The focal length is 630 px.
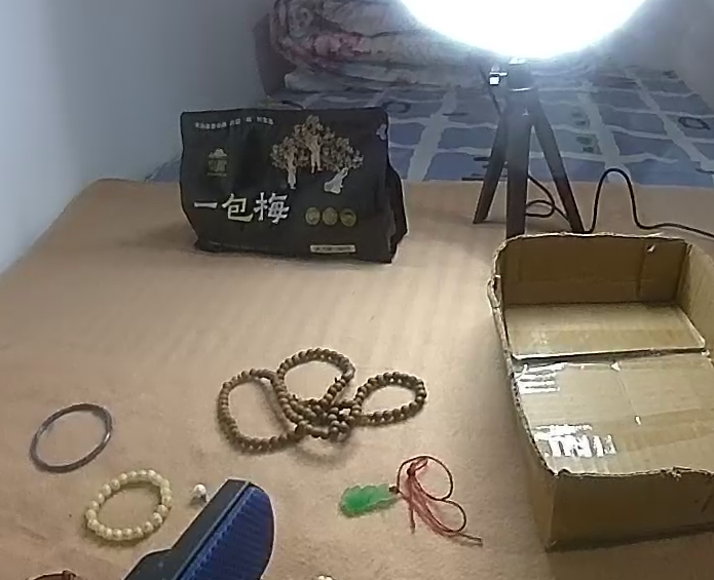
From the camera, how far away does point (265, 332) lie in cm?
53.5

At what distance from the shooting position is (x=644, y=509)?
0.925 ft

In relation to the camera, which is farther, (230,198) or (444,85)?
(444,85)

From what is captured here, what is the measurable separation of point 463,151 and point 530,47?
0.432 metres

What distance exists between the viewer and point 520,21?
511mm

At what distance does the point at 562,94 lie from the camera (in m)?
1.240

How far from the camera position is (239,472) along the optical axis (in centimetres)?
39.4

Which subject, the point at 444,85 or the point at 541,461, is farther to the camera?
the point at 444,85

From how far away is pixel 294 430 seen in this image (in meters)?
0.415

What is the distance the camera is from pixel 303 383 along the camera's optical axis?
18.46 inches

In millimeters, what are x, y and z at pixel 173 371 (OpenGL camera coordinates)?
(-152, -63, -496)

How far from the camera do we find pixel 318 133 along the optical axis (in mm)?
597

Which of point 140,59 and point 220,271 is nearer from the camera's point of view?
point 220,271

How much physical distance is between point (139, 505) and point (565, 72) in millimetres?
1270

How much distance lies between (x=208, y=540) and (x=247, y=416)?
35.5cm

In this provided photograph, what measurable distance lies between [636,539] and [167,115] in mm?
1009

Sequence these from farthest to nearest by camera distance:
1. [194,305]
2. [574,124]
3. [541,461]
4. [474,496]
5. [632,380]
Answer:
1. [574,124]
2. [194,305]
3. [632,380]
4. [474,496]
5. [541,461]

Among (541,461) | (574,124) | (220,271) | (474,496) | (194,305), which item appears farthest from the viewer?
(574,124)

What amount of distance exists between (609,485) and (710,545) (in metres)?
0.091

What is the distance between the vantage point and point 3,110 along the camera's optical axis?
68.0 cm

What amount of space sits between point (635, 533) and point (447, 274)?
0.334 m

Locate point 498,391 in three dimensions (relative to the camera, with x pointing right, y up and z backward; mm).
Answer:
(99, -72, -433)

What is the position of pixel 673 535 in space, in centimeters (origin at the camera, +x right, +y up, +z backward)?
(16.8, -13.8, -29.8)
